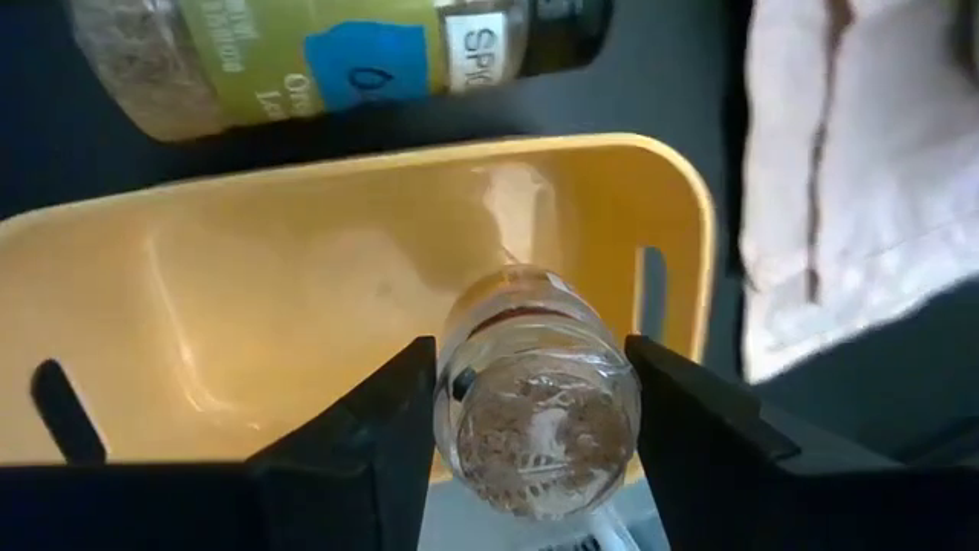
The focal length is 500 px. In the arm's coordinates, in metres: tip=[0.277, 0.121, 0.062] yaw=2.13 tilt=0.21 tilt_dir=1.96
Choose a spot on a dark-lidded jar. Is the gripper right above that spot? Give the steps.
Dark-lidded jar: pixel (211, 66)
Spot straight below the gripper: (536, 358)
Offset right in the picture ≈ -0.060 m
Offset up in the picture ≈ 0.059 m
Picture right, in the arm's axes = (cos(yaw), sin(yaw)) = (cos(2.13), sin(2.13)) = (-0.531, 0.848)
Picture up, in the arm's axes = (-sin(yaw), cos(yaw)) = (-0.848, -0.531)
Move = offset right × picture right + offset up × picture up = -0.060 × (-0.531, 0.848) + 0.059 × (-0.848, -0.531) = (-0.018, -0.082) m
Target = tip + move = (0.277, 0.121) + (-0.018, -0.082) = (0.259, 0.039) m
Length of the move = √((-0.018)² + (-0.082)²) = 0.084 m
Lined up (within 0.02 m)? 0.084 ≥ 0.02, so no
